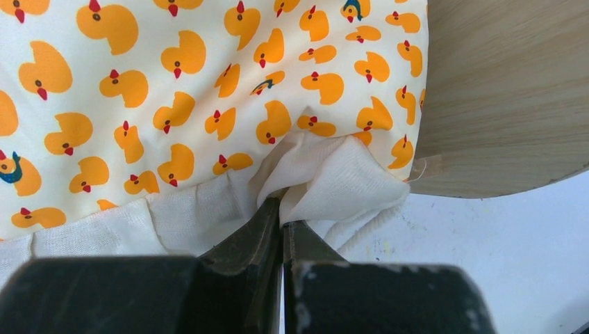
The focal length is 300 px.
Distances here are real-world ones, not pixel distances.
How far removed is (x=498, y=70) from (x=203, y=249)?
0.552 feet

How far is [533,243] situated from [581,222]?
0.286 feet

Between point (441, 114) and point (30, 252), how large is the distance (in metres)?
0.219

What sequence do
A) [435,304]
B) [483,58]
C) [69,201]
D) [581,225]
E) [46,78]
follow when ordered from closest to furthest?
[435,304] → [46,78] → [69,201] → [483,58] → [581,225]

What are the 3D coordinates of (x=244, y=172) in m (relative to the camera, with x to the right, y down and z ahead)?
(-0.022, 0.001, 0.137)

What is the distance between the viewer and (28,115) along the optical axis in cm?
10.0

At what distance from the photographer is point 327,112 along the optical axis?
12.3 cm

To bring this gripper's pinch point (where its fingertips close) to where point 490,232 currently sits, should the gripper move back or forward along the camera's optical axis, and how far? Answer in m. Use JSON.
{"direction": "forward", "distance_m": 0.201}

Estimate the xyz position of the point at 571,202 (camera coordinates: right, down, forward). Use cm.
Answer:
(36.4, 4.1, 38.8)

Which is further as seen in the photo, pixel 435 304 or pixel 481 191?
pixel 481 191

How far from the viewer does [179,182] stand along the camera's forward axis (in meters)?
0.134

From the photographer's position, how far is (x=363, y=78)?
0.126 m

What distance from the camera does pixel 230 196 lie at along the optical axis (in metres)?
0.142

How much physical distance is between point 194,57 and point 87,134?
0.163 ft

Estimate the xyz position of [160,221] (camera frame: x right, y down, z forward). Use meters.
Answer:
(-0.061, 0.023, 0.138)

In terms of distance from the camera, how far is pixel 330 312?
0.097 ft

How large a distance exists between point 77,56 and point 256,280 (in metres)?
0.093

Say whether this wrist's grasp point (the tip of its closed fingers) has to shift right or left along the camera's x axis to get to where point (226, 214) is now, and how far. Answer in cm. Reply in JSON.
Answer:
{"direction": "left", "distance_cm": 2.6}

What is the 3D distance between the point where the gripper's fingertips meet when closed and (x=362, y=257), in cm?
18.5

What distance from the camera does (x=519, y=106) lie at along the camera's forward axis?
0.458ft

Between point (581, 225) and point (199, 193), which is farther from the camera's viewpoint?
point (581, 225)

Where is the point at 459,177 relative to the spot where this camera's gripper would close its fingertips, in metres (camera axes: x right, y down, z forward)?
(0.105, -0.013, 0.030)

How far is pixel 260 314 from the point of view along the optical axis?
7.2 centimetres

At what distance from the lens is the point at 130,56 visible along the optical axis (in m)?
0.105

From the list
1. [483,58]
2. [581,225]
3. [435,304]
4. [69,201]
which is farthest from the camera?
[581,225]

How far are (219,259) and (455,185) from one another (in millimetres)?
161
